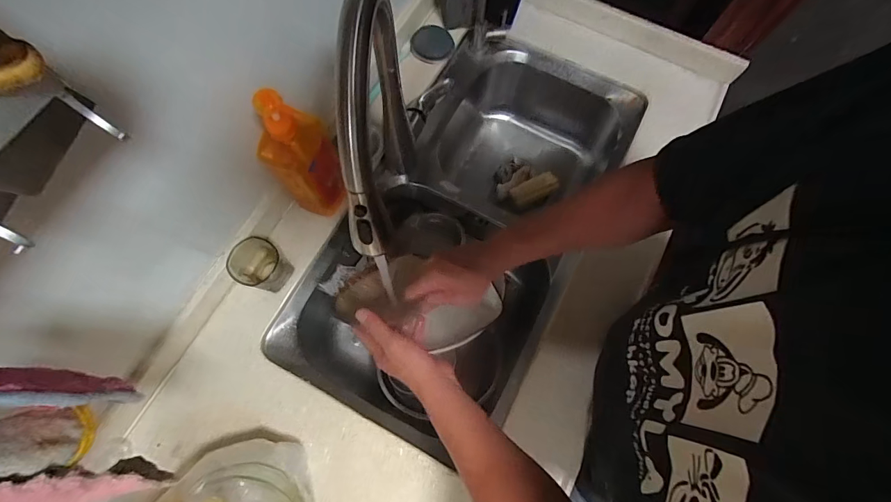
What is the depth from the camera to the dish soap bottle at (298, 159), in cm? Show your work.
Edge pixels: (252, 97), (343, 201)
Physical size across the view ≈ 20.0 cm
Apparent size = √((343 - 252)² + (201 - 97)²) = 138 px
Focal length ≈ 390 px
Distance from the camera = focal length × physical size / apparent size = 390 × 20.0 / 138 = 56.5 cm
